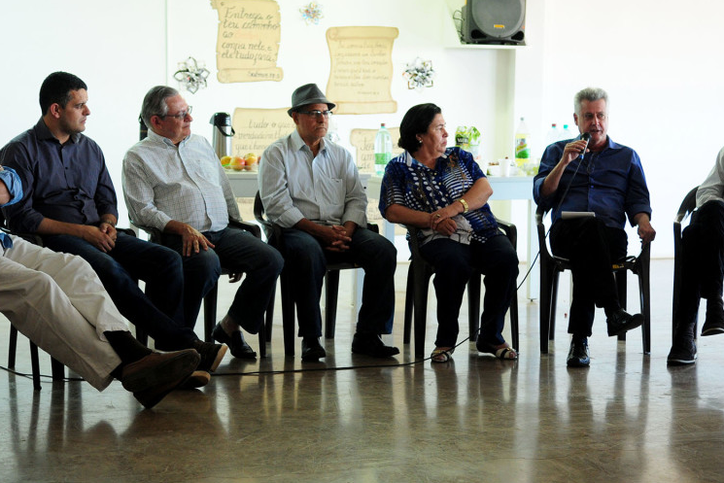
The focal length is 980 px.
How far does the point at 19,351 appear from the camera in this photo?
4.28m

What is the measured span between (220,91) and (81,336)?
392 cm

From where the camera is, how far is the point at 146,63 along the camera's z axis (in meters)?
6.70

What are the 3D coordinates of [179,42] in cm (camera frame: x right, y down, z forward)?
(-126, -138, 675)

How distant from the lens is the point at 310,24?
6.99 meters

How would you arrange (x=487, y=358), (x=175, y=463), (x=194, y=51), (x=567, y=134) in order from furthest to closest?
1. (x=194, y=51)
2. (x=567, y=134)
3. (x=487, y=358)
4. (x=175, y=463)

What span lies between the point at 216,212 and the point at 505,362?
1.39 meters

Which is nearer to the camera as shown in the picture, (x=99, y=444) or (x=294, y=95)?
(x=99, y=444)

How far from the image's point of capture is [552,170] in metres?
4.48

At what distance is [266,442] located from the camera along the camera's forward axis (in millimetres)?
3021

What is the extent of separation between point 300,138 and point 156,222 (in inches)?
30.6

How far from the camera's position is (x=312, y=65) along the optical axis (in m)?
7.05

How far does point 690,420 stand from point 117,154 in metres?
4.61

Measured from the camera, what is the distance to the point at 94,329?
3245 mm

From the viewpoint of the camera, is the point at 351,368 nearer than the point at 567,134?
Yes

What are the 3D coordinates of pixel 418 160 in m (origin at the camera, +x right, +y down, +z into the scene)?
(0.25, -0.36, 4.38)

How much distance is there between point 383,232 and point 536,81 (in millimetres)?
1642

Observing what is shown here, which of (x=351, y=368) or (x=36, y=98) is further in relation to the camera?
(x=36, y=98)

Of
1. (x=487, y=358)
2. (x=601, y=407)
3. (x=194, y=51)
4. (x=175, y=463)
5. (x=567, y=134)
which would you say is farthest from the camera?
(x=194, y=51)

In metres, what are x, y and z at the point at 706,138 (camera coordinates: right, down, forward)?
(2.73, -0.82, 7.79)

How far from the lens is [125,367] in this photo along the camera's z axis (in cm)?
318

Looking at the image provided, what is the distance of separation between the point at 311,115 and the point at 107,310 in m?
1.51

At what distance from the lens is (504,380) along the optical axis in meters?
3.83
